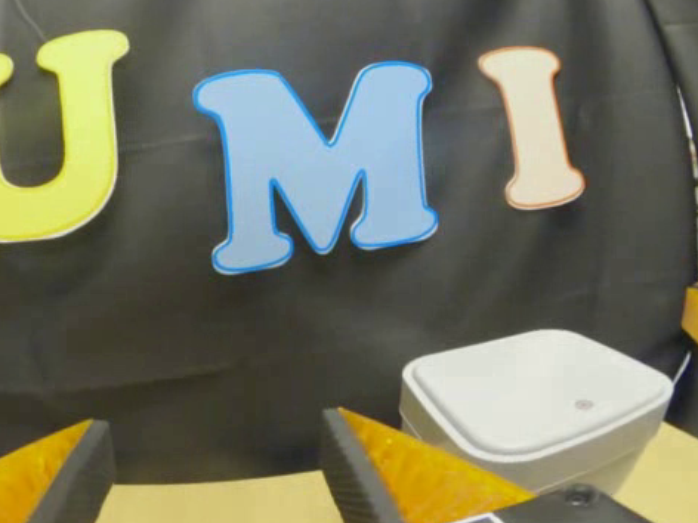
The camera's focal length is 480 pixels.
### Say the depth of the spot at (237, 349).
71.3 cm

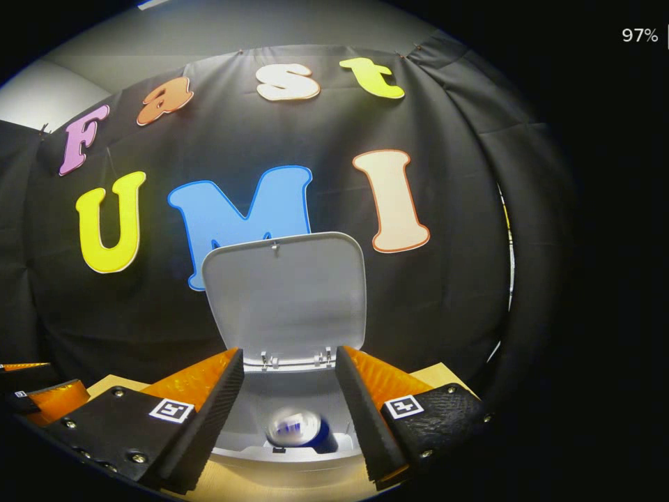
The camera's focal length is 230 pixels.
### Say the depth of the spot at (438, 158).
55.8 cm

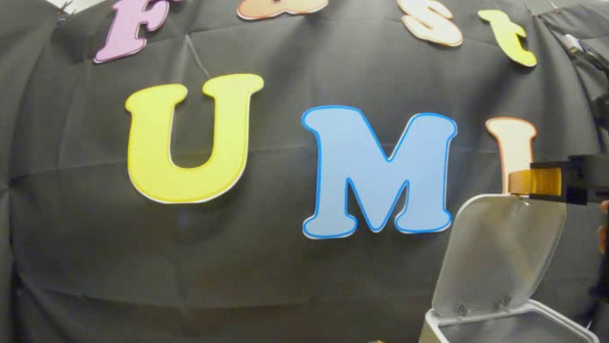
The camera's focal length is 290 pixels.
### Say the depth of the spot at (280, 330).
57.9 cm

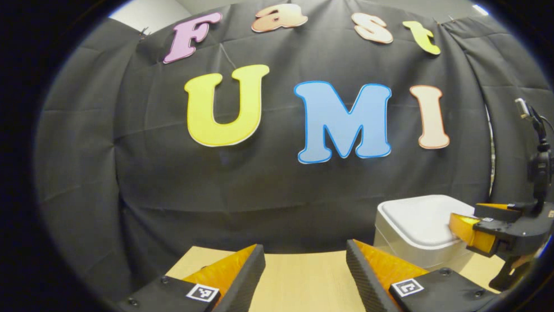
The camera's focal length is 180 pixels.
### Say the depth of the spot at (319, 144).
62.0 cm

